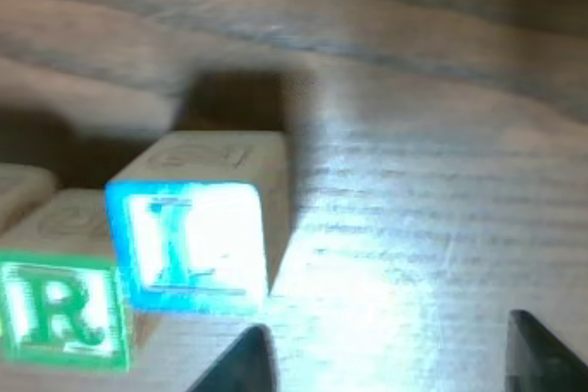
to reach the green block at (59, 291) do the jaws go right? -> nope
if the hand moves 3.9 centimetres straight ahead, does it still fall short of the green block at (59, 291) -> nope
